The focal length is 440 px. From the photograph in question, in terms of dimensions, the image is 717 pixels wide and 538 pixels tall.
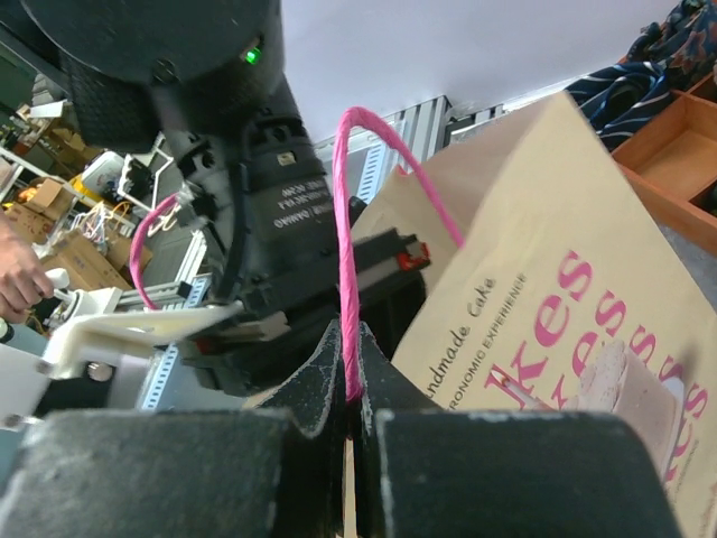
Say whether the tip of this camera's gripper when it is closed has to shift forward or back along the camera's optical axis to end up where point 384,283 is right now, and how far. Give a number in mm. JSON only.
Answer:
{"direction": "forward", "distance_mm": 31}

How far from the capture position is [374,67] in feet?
2.20

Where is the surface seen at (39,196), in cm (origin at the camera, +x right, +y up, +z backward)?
(-213.2, 49.4, -291.8)

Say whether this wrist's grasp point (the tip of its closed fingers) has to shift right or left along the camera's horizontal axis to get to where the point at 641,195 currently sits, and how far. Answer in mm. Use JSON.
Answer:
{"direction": "right", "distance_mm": 262}

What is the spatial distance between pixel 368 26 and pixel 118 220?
10.127 ft

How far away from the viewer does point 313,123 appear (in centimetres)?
80.9

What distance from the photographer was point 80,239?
2.65 m

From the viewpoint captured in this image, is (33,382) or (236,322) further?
(236,322)

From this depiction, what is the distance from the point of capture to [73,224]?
3022 millimetres

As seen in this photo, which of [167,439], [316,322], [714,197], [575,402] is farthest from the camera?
[714,197]

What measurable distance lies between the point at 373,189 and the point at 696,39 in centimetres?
40.7

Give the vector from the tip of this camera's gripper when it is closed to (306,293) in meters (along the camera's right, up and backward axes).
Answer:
(-0.015, 0.013, -0.004)

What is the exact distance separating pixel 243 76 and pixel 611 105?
16.45 inches

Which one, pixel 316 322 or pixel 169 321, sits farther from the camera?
pixel 316 322

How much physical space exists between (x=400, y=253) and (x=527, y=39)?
1.748 ft

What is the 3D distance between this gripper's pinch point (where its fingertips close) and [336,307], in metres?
0.03

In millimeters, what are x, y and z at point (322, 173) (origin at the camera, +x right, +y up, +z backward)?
(-14, 41, -184)

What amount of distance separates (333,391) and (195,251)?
2.976 ft

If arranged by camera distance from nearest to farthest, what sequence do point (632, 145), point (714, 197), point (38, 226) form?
1. point (714, 197)
2. point (632, 145)
3. point (38, 226)

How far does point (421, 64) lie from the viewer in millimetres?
648

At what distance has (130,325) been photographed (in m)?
0.14

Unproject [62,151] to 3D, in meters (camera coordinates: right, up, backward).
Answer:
(-2.838, 1.140, -4.181)

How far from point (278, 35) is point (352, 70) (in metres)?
0.62

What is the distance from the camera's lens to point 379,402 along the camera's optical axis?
0.08 m

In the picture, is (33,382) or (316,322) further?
(316,322)

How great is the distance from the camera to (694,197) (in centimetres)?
34.8

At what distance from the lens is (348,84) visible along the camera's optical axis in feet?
2.33
